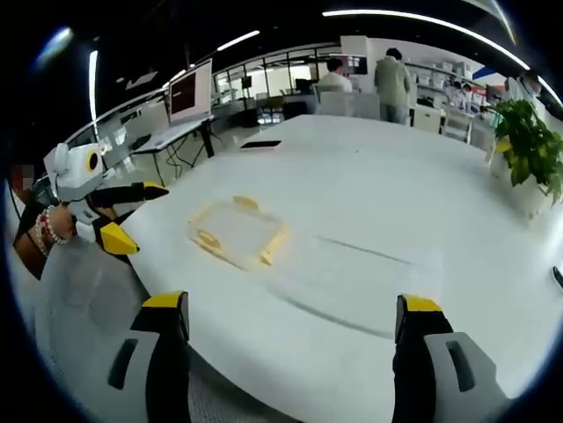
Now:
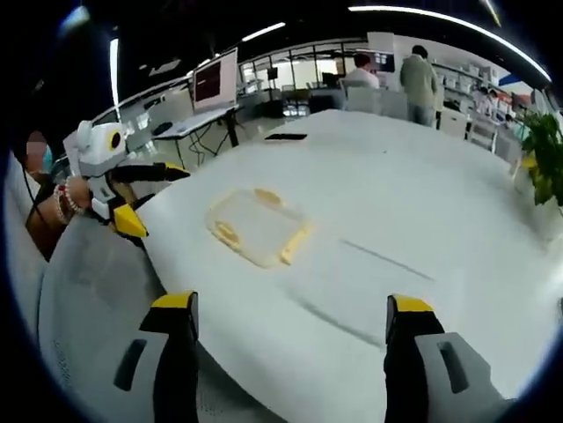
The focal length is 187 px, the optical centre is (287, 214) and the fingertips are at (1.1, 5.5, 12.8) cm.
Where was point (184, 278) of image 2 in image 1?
[170, 287]
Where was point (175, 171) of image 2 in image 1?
[154, 189]
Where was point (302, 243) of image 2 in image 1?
[282, 244]
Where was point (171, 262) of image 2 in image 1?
[157, 273]
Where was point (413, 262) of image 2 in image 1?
[395, 251]
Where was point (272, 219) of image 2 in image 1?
[251, 224]
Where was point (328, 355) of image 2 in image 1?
[320, 348]
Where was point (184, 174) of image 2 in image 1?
[163, 191]
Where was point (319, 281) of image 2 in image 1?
[302, 278]
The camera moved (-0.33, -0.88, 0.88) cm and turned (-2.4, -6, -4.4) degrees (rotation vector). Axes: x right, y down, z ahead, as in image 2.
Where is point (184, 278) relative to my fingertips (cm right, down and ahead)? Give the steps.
In image 1: (170, 287)
Lens distortion: too large to triangulate
Depth ≈ 24.1 cm
Right of the camera ≈ -15.6 cm
Down from the camera ≈ 9.7 cm
From the fingertips = (right, down, depth) - fingertips = (-15.6, 9.7, 24.1) - (1.1, 5.5, 12.8) = (-16.7, 4.2, 11.3) cm
Between the fingers? no
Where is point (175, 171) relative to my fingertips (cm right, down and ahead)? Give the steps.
In image 1: (154, 189)
Lens distortion: too large to triangulate
Depth ≈ 26.2 cm
Right of the camera ≈ -18.4 cm
Down from the camera ≈ -7.0 cm
From the fingertips = (right, down, depth) - fingertips = (-18.4, -7.0, 26.2) - (1.1, 5.5, 12.8) = (-19.5, -12.5, 13.4) cm
Between the fingers? no
